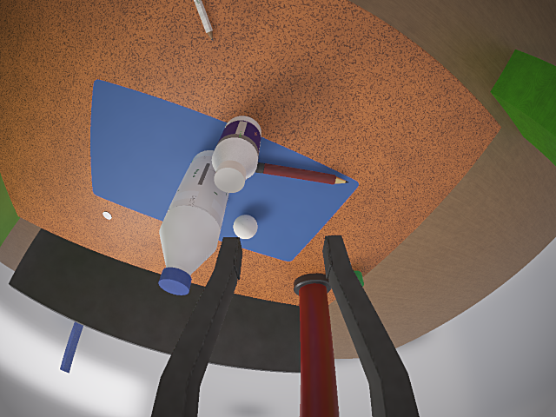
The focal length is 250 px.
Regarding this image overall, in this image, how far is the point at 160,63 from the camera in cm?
23.7

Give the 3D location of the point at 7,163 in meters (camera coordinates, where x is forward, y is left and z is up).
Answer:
(0.307, 0.624, 0.103)

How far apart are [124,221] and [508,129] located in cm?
204.8

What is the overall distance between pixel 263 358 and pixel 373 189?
0.585 m

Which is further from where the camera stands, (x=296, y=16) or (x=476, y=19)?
(x=476, y=19)

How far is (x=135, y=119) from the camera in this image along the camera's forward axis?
285 millimetres

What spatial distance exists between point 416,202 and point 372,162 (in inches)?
5.20

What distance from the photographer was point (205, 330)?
103 mm

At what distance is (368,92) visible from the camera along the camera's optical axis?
26.5 centimetres

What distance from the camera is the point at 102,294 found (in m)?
0.563

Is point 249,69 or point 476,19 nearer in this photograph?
point 249,69

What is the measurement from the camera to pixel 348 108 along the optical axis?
0.281 m

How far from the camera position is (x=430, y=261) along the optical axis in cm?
203.2

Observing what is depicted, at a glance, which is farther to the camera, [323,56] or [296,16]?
[323,56]

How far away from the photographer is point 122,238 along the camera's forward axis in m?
0.461

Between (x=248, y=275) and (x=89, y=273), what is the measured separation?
20.52 inches

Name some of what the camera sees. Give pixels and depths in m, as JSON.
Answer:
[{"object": "pencil", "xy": [204, 18], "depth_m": 0.200}, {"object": "bottle", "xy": [236, 154], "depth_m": 0.233}, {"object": "marker", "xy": [298, 174], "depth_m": 0.335}, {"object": "ball", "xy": [245, 227], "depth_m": 0.378}, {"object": "coin", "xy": [107, 215], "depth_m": 0.410}]

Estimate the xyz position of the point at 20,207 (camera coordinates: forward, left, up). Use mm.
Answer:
(400, 698, 4)
